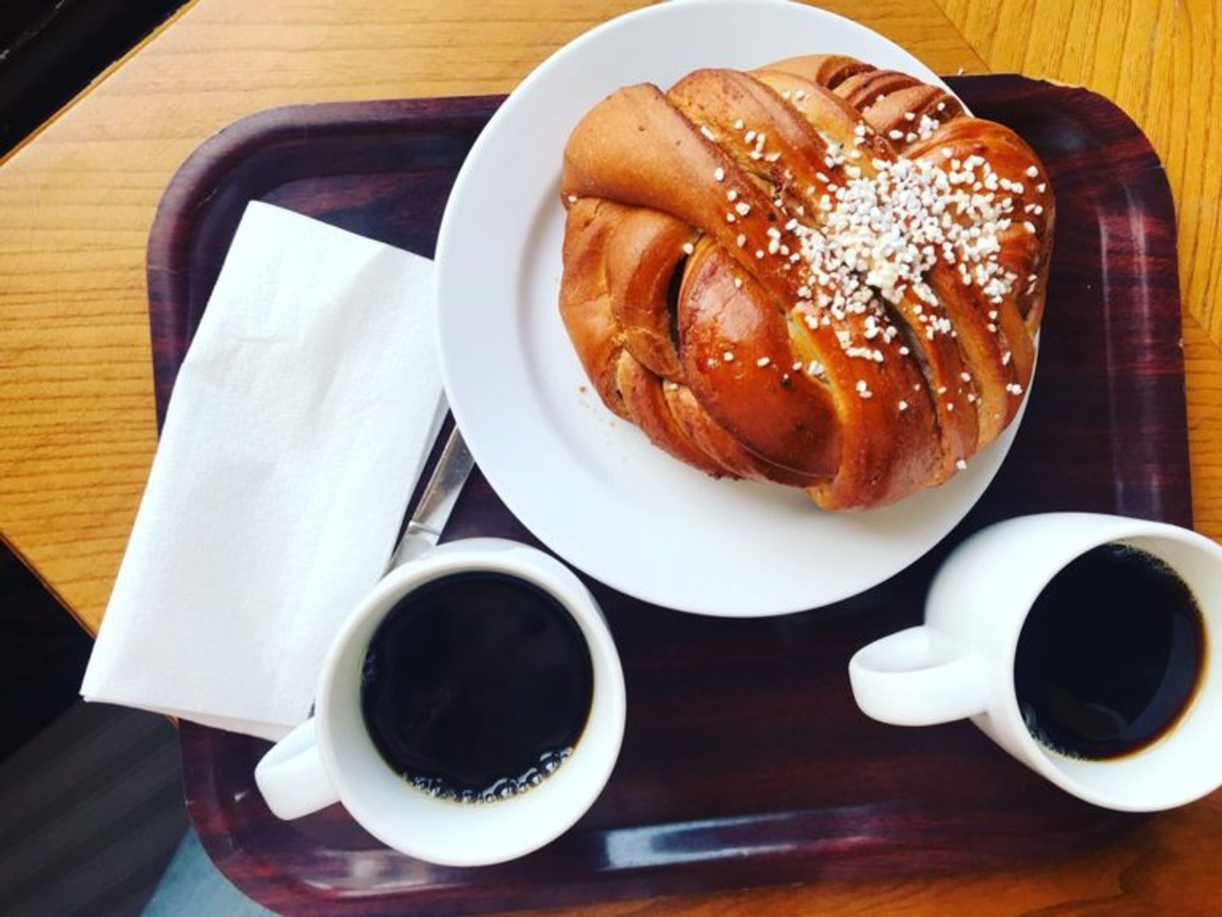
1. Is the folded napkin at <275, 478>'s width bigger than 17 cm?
No.
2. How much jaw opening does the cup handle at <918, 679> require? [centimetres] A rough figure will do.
About 3 cm.
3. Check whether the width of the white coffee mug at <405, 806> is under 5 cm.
No.
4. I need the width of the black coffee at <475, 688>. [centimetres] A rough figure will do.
I'd say 7 cm.
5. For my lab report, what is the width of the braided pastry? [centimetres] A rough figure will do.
Around 14 cm, I'd say.
